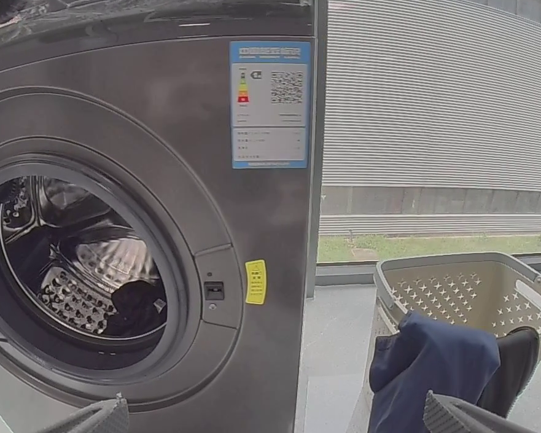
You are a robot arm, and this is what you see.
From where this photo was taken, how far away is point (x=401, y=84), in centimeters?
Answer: Somewhere near 98.9 centimeters.
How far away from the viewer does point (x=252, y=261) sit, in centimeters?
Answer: It's roughly 31.6 centimeters from the lens.
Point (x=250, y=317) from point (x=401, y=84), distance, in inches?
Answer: About 38.2 inches.
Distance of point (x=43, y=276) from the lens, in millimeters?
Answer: It's roughly 465 millimeters from the lens.
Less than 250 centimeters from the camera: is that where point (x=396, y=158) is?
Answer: yes
